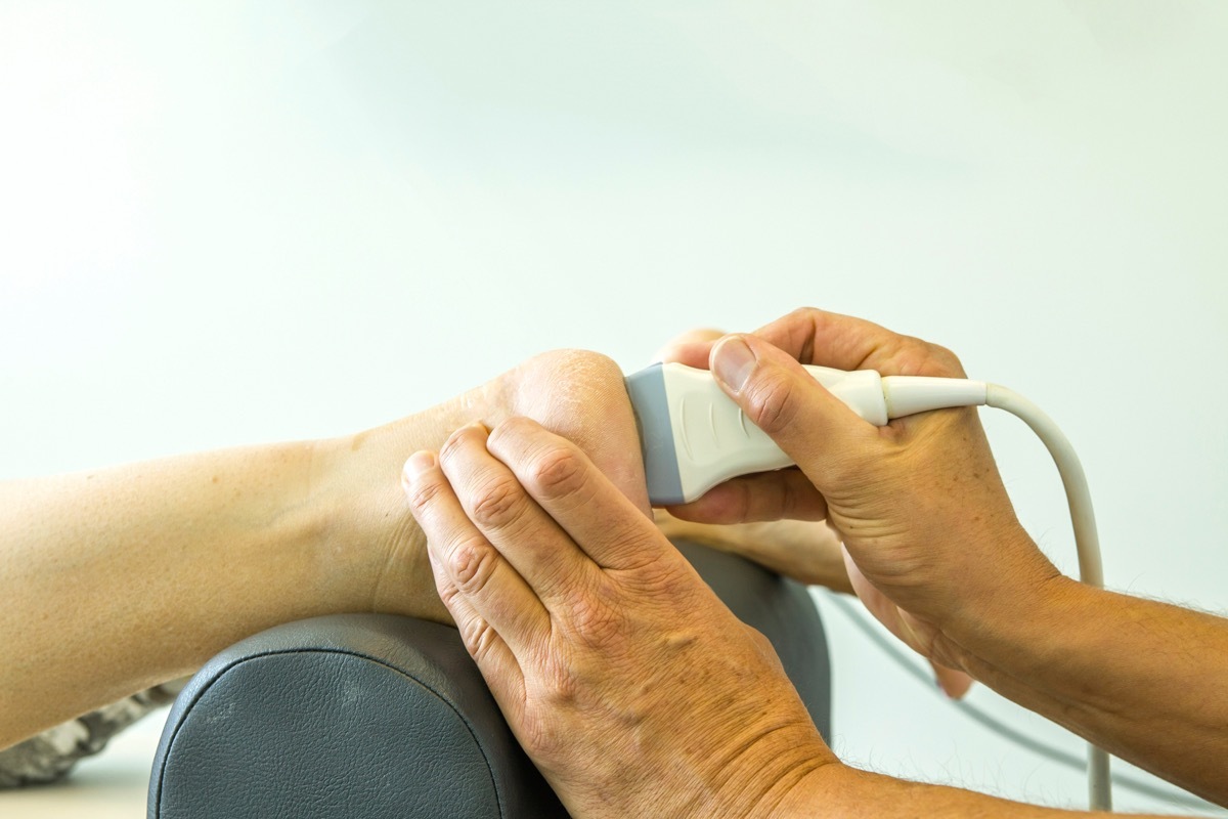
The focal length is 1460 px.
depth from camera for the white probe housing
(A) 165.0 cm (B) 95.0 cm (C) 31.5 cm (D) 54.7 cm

(D) 54.7 cm

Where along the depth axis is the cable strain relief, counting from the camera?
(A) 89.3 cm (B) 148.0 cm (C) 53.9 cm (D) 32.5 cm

(C) 53.9 cm

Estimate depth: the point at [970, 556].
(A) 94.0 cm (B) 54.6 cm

(B) 54.6 cm

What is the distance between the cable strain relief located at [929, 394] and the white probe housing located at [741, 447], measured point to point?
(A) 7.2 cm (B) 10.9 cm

(A) 7.2 cm

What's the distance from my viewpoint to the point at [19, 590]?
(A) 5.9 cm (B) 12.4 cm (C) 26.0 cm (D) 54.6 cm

(D) 54.6 cm

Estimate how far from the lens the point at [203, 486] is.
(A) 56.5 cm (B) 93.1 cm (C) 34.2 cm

(A) 56.5 cm

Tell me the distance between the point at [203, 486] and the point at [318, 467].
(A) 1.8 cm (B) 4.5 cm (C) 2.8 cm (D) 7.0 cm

(B) 4.5 cm

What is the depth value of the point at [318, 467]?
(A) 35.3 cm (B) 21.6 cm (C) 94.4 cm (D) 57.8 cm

(D) 57.8 cm

